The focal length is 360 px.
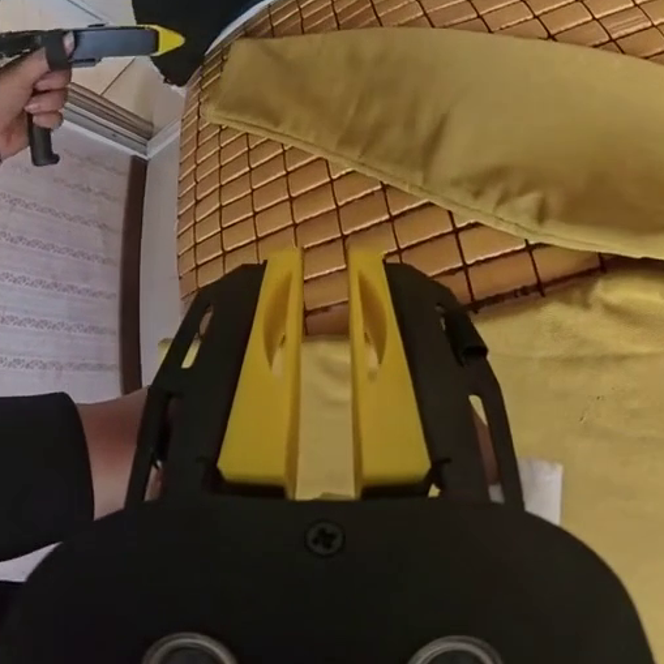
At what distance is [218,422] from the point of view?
7.1 cm

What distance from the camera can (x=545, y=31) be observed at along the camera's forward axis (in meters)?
0.176

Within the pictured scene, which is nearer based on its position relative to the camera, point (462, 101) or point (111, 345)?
point (462, 101)

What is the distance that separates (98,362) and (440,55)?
1.306m

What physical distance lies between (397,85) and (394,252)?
0.443 feet

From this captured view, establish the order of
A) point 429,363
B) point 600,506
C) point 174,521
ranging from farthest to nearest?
1. point 600,506
2. point 429,363
3. point 174,521

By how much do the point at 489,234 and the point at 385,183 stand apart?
8.3 cm

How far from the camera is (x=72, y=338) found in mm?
1045

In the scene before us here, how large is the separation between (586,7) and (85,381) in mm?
1425

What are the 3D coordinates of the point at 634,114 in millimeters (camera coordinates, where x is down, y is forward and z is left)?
(-124, 154, -195)

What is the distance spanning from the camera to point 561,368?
0.601ft

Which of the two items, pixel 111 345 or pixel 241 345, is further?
pixel 111 345

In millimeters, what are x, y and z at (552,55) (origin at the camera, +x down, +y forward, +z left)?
(-181, 176, -157)

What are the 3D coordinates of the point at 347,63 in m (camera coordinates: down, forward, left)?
(-0.229, 0.258, -0.015)

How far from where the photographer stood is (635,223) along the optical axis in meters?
0.156

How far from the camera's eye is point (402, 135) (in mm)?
233

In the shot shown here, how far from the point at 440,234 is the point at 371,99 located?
127mm

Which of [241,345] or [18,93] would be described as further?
[18,93]

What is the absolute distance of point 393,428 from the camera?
71mm

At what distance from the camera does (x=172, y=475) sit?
0.063 m

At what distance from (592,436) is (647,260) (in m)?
0.100

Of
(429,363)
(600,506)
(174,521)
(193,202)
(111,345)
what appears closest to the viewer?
(174,521)

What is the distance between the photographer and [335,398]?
0.254 meters
